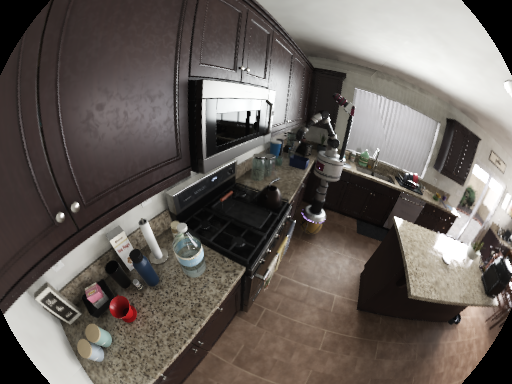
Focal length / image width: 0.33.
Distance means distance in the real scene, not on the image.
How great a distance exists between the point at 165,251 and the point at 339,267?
2.044 metres

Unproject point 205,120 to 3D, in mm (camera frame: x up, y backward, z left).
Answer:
(288, -620, 203)

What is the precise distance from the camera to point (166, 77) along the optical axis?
449mm

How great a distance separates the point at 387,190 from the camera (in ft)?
7.228

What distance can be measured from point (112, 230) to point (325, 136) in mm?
3169

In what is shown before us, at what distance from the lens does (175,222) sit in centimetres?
96.0

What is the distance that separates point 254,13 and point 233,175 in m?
1.347

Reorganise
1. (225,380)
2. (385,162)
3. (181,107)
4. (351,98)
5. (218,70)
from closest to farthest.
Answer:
(181,107) → (218,70) → (225,380) → (351,98) → (385,162)

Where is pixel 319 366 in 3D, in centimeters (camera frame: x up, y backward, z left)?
(-159.1, -87.1, -57.9)

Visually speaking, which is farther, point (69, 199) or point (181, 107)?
point (181, 107)

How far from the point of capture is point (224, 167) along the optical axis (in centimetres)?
138.9

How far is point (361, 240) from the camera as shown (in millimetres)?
2329

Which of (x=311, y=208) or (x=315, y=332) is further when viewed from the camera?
(x=311, y=208)

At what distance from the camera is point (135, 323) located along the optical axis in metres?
0.493

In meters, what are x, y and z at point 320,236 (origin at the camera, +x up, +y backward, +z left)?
(-0.680, -2.402, -0.985)

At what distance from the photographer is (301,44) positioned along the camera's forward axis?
179.2cm

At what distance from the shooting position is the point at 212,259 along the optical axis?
92.6 centimetres

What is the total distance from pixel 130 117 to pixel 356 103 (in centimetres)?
324.6

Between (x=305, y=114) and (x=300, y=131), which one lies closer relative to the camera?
(x=300, y=131)

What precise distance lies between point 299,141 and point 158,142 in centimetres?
149.8

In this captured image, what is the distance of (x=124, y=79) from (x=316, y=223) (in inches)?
95.11

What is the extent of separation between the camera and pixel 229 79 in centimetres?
73.2

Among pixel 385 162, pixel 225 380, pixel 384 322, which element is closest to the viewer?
pixel 225 380
